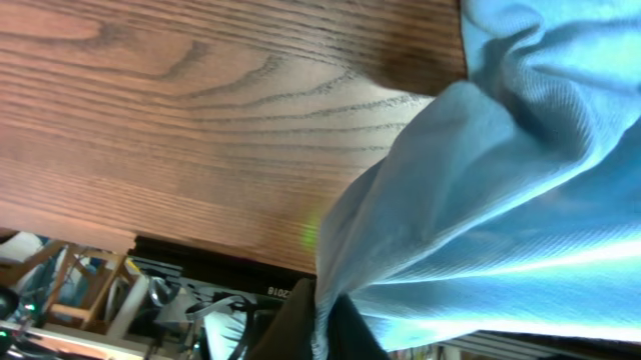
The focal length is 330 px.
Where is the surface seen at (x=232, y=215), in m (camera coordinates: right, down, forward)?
(-0.063, 0.025, 0.232)

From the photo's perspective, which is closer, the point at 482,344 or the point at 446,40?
the point at 446,40

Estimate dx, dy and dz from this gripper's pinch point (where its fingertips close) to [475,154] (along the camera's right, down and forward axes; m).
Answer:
(0.051, -0.042, 0.009)

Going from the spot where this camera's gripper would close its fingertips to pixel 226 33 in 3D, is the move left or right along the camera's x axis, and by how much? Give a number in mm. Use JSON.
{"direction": "left", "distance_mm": 35}

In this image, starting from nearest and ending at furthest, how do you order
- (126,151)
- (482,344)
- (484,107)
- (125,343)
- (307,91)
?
1. (484,107)
2. (307,91)
3. (126,151)
4. (482,344)
5. (125,343)

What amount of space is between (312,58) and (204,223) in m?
0.172

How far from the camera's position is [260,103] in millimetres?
147

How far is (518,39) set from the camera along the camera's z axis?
10.4cm

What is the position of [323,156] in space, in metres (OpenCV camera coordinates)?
(0.001, -0.012, 0.167)

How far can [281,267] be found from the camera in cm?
28.8

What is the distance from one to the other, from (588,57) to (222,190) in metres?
0.188

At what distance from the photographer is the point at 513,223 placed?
10.7cm

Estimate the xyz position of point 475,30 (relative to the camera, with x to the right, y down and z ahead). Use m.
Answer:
(0.050, -0.049, 0.105)

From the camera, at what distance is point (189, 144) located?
0.587 feet

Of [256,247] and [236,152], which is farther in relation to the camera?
[256,247]

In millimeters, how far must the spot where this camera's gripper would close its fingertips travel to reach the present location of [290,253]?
171

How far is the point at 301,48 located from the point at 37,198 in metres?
0.285

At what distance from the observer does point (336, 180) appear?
0.179m

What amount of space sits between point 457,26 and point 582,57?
0.040 metres

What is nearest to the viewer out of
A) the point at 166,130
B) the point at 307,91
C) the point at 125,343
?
the point at 307,91

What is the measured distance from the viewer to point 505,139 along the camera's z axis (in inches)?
4.27

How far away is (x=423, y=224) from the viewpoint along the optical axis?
0.093 metres

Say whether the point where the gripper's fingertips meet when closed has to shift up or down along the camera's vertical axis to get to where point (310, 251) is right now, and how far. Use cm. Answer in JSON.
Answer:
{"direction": "down", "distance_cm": 2.1}

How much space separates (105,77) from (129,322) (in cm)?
178.3

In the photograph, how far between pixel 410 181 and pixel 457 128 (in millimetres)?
26

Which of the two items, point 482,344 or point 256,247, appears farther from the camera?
point 482,344

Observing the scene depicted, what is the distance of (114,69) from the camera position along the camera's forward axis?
14.7cm
